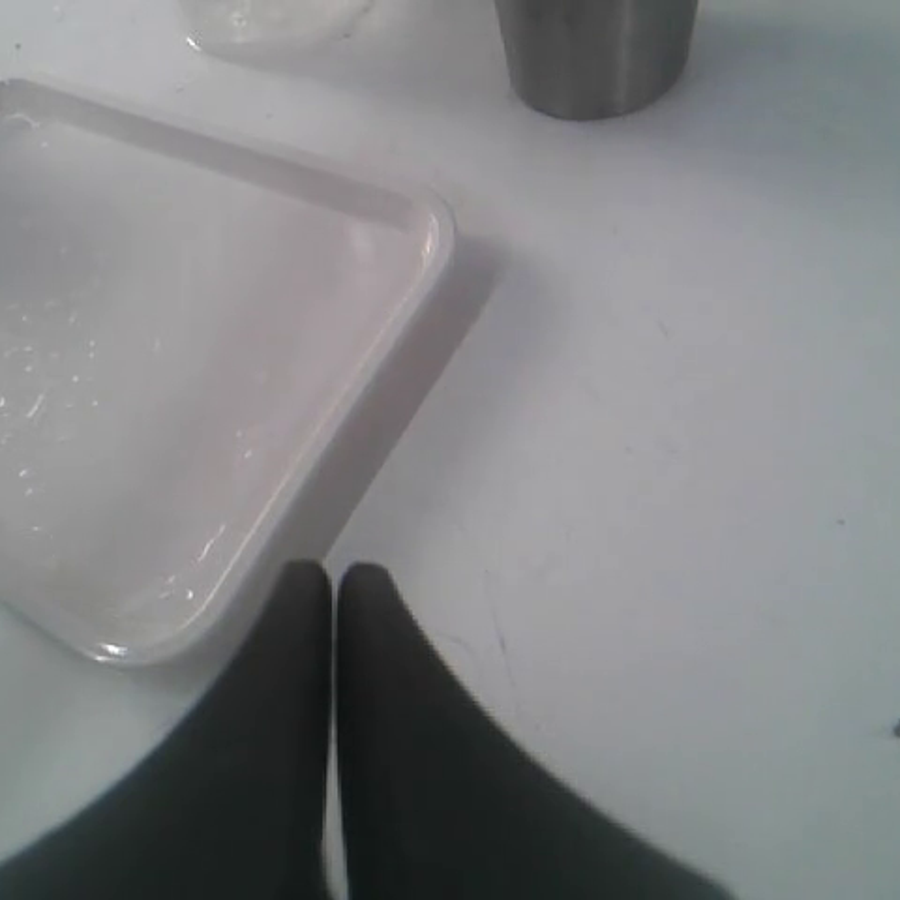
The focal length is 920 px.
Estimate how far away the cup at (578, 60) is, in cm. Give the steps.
Real size ≈ 5.8 cm
Edges: (509, 60), (685, 60)
Size in pixels = 685 - 509 = 176 px
Depth = focal length * real size / size in pixels = 920 * 5.8 / 176 = 30.3 cm
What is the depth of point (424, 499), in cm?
26.4
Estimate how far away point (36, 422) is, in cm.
31.4
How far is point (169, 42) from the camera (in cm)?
41.3
